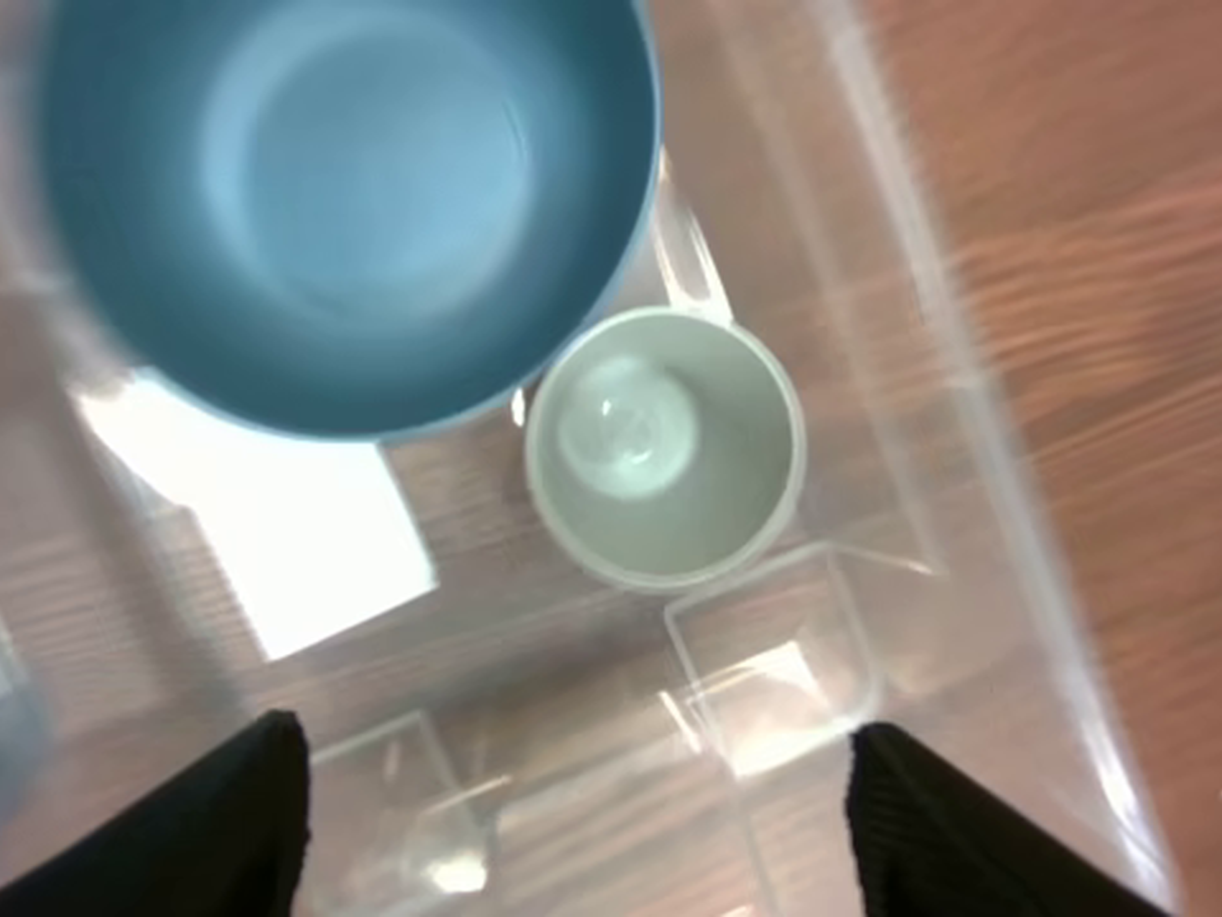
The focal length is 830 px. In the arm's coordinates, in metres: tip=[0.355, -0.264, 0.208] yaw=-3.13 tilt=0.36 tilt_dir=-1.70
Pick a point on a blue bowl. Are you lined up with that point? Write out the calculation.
Blue bowl: at (347, 174)
Where the gripper would land: (553, 492)
Error right in the image ≈ -0.072 m
Error up in the image ≈ 0.113 m
Image right, in the arm's axes = (cos(yaw), sin(yaw)) = (cos(-3.13), sin(-3.13)) = (-1.000, -0.012)
Image up, in the arm's axes = (-sin(yaw), cos(yaw)) = (0.012, -1.000)
Move = error right × image right + error up × image up = -0.072 × (-1.000, -0.012) + 0.113 × (0.012, -1.000) = (0.073, -0.112) m
Target = tip + move = (0.355, -0.264) + (0.073, -0.112) = (0.428, -0.376) m
Distance to move = √(0.073² + (-0.112)²) = 0.134 m
Lined up (within 0.02 m)? 0.134 ≥ 0.02, so no
